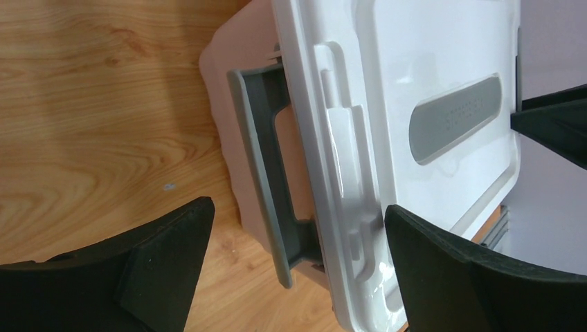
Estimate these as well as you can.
- Hey, which is nearer the camera, the surface at 212,302 or the surface at 466,165?
1) the surface at 466,165
2) the surface at 212,302
- 1
- Could you estimate how much farther the surface at 486,116 is from the camera than the surface at 406,259?
1) 67 mm
2) 447 mm
3) 237 mm
4) 126 mm
- 4
- Is the surface at 190,23 nearer the camera than the surface at 86,303, or is it the reverse?
1) the surface at 190,23
2) the surface at 86,303
- 2
- What is the direct line distance between the surface at 86,303 and the surface at 466,165?
1) 92 mm
2) 369 mm
3) 233 mm
4) 147 mm
- 3
- What's the camera's distance to the surface at 498,307?
1) 64 mm
2) 132 mm
- 1
- Could you work out the distance between the surface at 190,23 and the surface at 212,302?
1) 233 mm
2) 136 mm
3) 79 mm
4) 399 mm
- 1
- Could you work out the distance between the surface at 406,259 and the surface at 498,307?
1) 54 mm
2) 21 mm
3) 33 mm
4) 88 mm
- 1
